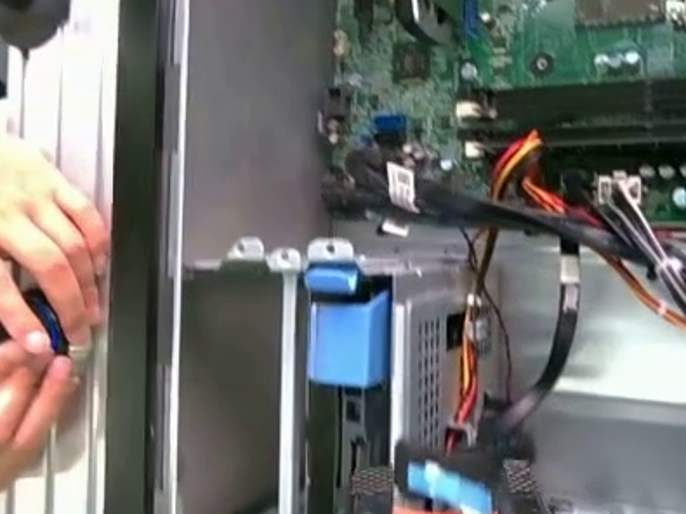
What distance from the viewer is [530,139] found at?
0.281 m

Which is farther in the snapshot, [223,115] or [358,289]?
[223,115]

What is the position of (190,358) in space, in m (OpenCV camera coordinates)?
(-0.062, 0.041, 0.293)

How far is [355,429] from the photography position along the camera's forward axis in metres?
0.237

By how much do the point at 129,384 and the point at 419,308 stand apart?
4.19 inches

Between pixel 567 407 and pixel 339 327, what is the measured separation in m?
0.174

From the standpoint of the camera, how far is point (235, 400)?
0.321m

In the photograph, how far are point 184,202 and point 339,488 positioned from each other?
0.372ft

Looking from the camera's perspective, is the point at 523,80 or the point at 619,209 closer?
the point at 619,209

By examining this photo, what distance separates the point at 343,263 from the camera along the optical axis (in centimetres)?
23.3

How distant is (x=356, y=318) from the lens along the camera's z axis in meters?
0.232

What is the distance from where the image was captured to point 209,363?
304mm

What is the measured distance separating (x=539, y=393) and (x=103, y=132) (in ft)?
1.140

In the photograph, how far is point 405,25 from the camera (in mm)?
305

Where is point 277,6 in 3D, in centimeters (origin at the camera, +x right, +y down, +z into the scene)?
(-3.3, -12.4, 33.8)

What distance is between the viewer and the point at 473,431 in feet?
0.977

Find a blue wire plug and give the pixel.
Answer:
(448, 483)

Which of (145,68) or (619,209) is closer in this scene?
(145,68)
